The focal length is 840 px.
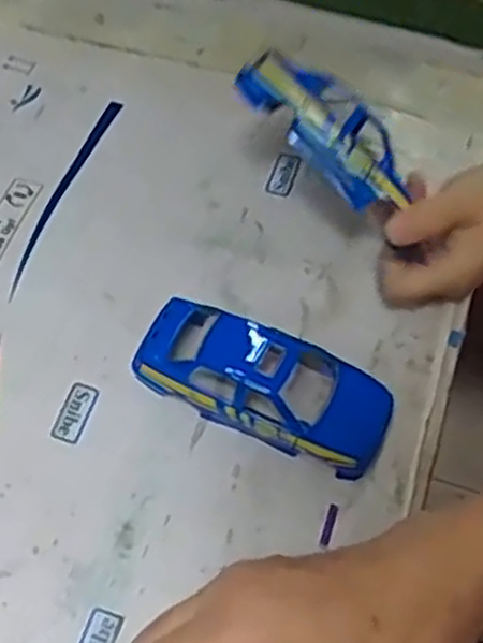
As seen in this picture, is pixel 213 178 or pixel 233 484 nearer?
pixel 233 484

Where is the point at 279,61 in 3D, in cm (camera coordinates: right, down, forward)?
(1.9, -13.2, 43.2)

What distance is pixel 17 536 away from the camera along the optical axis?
395 millimetres

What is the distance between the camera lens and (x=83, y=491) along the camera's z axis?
16.11 inches

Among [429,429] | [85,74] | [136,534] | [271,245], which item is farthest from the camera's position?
[85,74]

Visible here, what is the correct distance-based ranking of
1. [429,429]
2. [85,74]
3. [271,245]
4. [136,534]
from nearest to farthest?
[136,534] → [429,429] → [271,245] → [85,74]

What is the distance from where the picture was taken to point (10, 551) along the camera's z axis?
0.391m

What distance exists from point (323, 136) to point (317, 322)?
0.104 meters

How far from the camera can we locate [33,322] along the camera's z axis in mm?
457

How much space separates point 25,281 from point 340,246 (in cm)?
18.3

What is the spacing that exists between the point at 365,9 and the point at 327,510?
15.18 inches

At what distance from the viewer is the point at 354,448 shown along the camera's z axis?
41.2 centimetres

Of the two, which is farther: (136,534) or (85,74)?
(85,74)

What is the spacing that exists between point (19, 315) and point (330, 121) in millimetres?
196

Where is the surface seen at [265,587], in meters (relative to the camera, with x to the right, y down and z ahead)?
(0.008, 0.085, 0.268)

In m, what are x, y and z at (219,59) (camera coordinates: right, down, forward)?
(-0.016, -0.180, 0.582)

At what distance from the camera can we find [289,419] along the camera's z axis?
0.408 metres

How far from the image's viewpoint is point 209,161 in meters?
0.528

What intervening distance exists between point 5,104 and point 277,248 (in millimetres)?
213

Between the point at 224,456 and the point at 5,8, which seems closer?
the point at 224,456

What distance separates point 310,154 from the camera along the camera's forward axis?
0.437 metres

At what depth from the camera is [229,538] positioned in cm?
40.4
